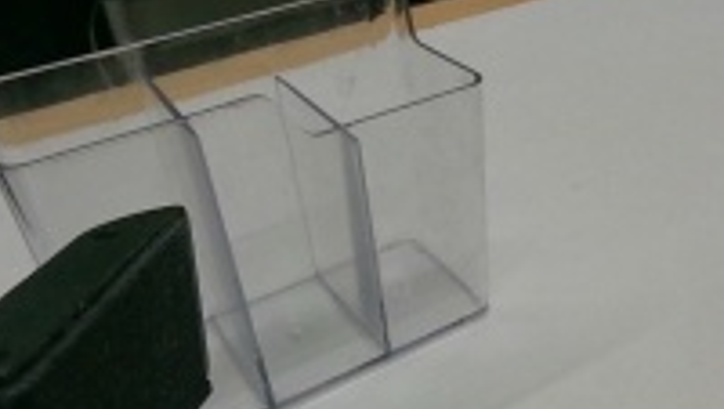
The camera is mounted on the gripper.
Input: If I drew a straight line from pixel (327, 251) to pixel (465, 360), how long would it be in centimeters?
Output: 6.4
Input: Estimate the distance between the camera and pixel (374, 34). In centimeters, please.
Output: 27.5
Input: what depth is pixel (577, 287) at
In centimeters, please.
Output: 28.0
Input: Can you tell how far pixel (327, 251) is from the camera in centimeters?
Output: 23.1
Input: Not the pixel distance, the real one: how far is pixel (374, 34) from pixel (284, 168) in centimeters?
Output: 8.1
